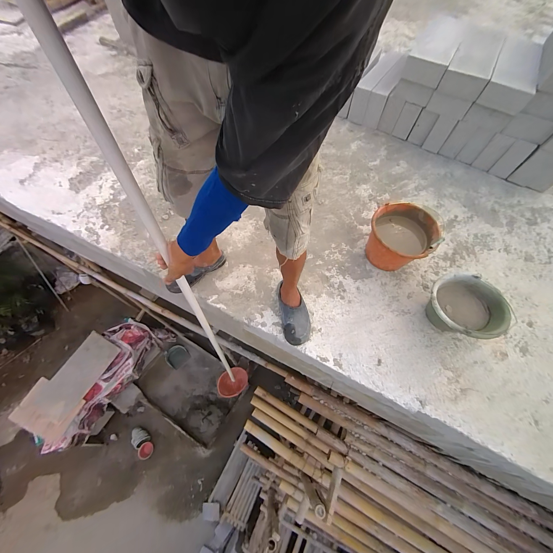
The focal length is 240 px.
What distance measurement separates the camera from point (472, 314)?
3.083 feet

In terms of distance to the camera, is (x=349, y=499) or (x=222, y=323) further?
(x=349, y=499)

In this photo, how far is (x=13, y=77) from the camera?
5.315ft

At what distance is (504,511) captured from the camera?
119.9 centimetres

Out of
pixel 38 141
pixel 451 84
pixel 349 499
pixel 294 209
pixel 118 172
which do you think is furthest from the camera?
pixel 349 499

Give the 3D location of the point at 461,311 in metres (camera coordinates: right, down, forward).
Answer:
(0.727, 0.138, 0.958)

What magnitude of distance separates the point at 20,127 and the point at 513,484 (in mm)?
2942

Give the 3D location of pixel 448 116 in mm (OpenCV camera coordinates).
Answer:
(917, -856, 1299)

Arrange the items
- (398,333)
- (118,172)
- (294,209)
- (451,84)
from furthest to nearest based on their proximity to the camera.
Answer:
(451,84) → (398,333) → (294,209) → (118,172)

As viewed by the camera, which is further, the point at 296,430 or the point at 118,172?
the point at 296,430

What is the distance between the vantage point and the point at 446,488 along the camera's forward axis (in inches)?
48.39

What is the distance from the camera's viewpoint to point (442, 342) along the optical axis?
3.213ft

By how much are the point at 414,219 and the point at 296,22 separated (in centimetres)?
108.0

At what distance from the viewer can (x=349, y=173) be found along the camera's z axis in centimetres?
136.7

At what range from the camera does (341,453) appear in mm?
1294

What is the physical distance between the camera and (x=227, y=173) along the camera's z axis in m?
0.335

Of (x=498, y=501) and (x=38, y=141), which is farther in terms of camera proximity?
(x=38, y=141)

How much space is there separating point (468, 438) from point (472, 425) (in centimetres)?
4.8

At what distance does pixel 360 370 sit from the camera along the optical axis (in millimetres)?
927

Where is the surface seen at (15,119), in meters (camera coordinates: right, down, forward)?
(-1.502, -0.905, 1.399)

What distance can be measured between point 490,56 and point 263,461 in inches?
126.44

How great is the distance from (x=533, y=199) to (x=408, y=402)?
4.326 ft

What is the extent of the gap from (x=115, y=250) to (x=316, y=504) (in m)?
1.602
